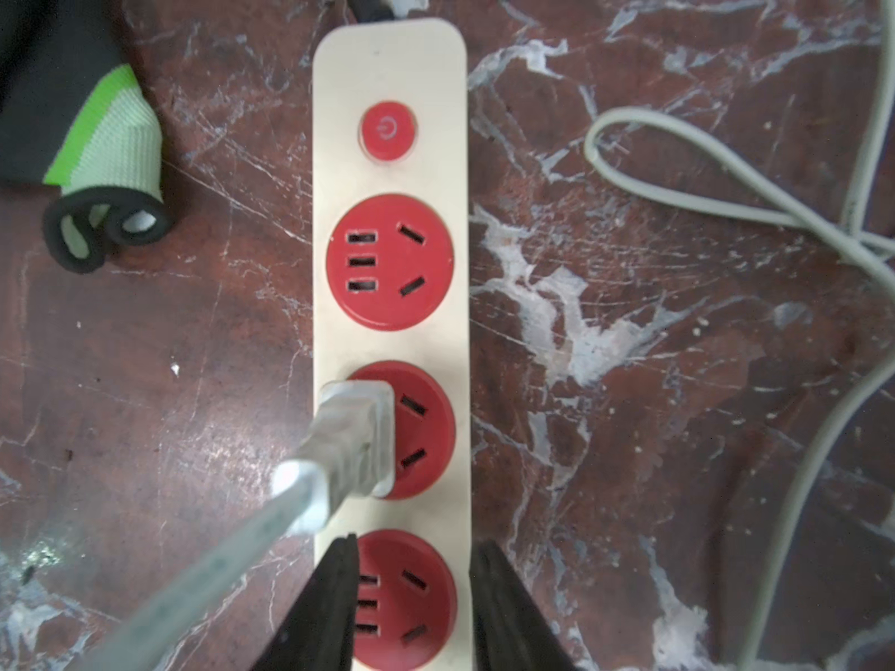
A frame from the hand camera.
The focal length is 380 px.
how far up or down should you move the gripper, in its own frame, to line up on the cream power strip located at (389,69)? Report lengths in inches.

The up/down move of the end effector in its own frame that lines it up with the cream power strip located at (389,69) is 4.1 in up.

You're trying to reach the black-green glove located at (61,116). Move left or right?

Easy: left.

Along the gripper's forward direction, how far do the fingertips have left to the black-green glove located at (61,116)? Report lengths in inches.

That'd be 3.7 in.

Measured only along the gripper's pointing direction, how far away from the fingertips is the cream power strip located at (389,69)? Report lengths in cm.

6.9 cm in the pointing direction.

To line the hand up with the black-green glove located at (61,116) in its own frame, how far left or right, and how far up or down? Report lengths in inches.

The gripper should go 5.1 in left and 3.7 in up.

